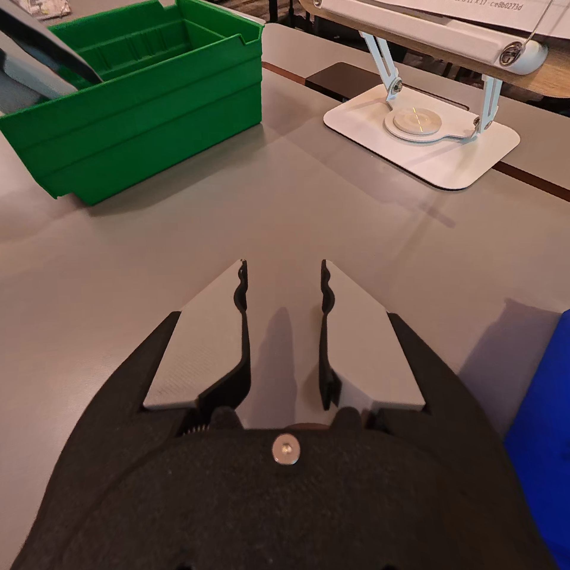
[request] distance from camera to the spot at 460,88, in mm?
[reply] 387
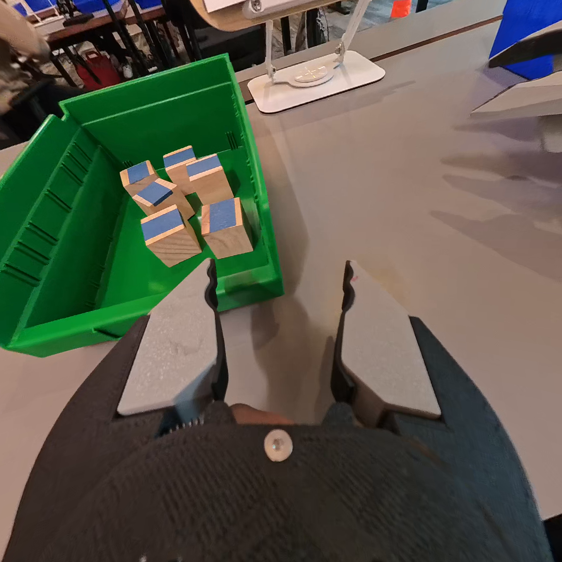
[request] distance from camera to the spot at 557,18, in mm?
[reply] 279
